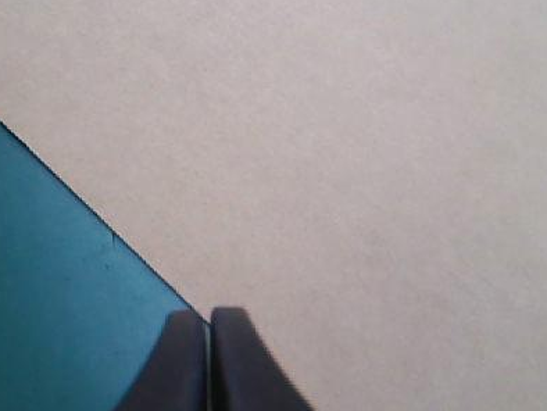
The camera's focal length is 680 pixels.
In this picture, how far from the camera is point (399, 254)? around 23.8 cm
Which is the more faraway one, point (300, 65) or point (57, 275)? point (300, 65)
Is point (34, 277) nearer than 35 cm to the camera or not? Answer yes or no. yes
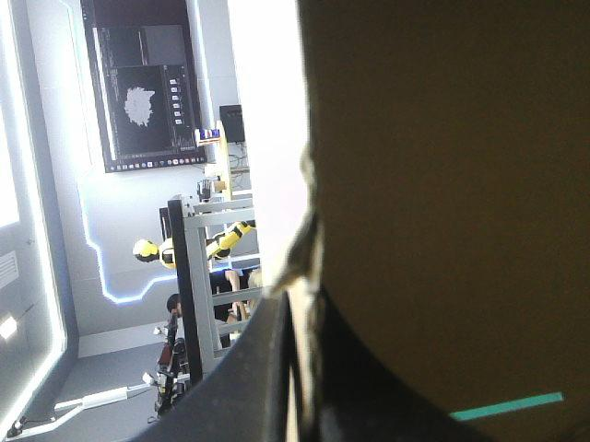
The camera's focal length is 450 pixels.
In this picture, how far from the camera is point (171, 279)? around 506.9 cm
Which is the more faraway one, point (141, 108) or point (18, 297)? point (141, 108)
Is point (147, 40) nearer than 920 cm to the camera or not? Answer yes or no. yes
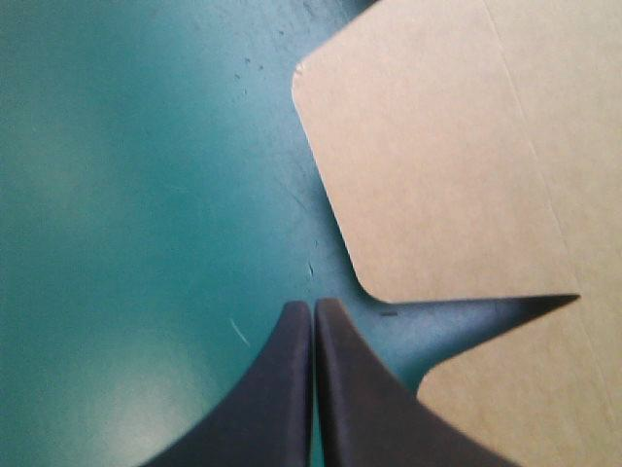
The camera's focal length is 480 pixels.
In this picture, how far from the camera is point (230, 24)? around 31.1 cm
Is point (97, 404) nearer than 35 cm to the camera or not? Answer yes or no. yes
